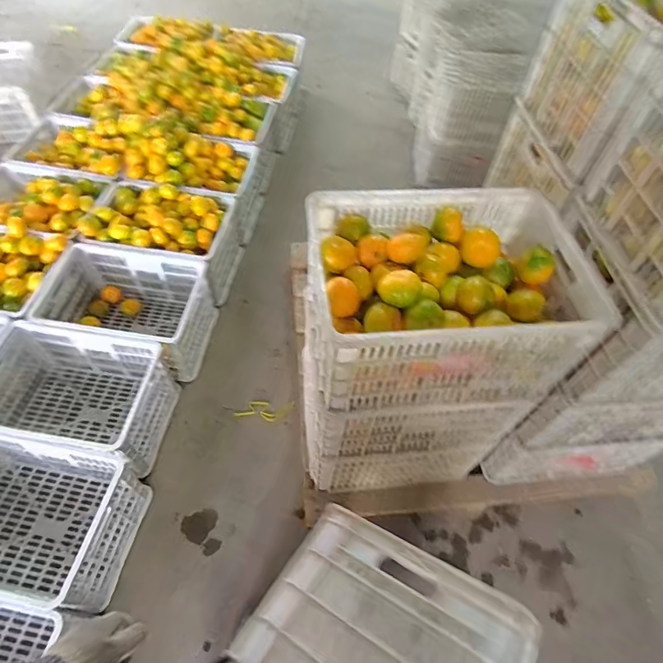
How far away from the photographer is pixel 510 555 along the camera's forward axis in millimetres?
1345

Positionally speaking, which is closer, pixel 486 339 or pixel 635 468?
pixel 486 339

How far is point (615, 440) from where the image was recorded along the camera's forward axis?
3.814 ft

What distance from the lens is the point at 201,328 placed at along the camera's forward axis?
1657 millimetres

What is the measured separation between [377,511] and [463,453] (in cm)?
35.5

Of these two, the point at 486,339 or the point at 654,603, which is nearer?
the point at 486,339

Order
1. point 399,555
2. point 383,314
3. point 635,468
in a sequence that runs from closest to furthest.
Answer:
point 399,555
point 383,314
point 635,468

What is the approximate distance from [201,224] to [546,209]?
4.059ft

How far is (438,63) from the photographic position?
2.152m

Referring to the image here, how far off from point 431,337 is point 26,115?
96.81 inches

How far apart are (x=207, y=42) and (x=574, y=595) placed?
8.894 feet

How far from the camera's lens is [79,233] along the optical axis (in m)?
1.593

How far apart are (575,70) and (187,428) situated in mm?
1456

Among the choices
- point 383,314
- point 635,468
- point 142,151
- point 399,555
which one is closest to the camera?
point 399,555

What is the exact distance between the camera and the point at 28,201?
162.5 centimetres

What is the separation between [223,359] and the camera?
1.725 metres

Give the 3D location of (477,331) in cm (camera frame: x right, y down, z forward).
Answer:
(23.6, 0.0, 71.4)

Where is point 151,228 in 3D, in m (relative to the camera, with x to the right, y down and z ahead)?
(-0.656, -0.376, 1.603)

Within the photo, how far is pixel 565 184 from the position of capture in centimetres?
90.7

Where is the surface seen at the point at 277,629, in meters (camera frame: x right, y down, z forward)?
(-0.075, 0.414, 0.614)

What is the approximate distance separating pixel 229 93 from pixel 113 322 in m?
1.226

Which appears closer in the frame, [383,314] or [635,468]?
[383,314]

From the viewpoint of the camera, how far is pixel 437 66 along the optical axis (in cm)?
215.0
